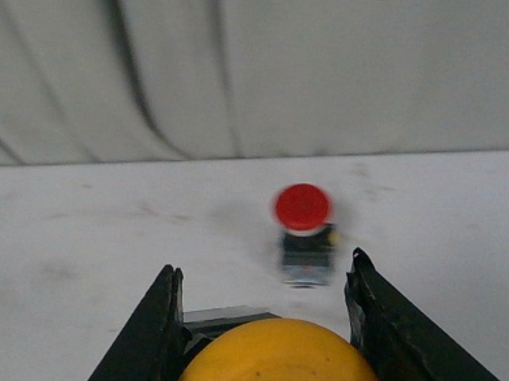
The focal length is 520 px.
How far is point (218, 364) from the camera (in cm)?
7.8
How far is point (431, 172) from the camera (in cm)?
43.1
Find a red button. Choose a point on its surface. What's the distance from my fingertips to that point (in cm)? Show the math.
Where the fingertips would meet: pixel (240, 273), depth ≈ 10.0 cm
Red button: pixel (301, 206), depth ≈ 33.8 cm
Ahead = object depth − fingertip depth = 33.8 − 10.0 = 23.8 cm
Right of the fingertips ≈ 5.8 cm
Down from the fingertips ≈ 1.0 cm
Straight-line distance = √(ahead² + right² + down²) = √(23.8² + 5.8² + 1.0²) = 24.5 cm
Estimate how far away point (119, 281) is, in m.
0.412
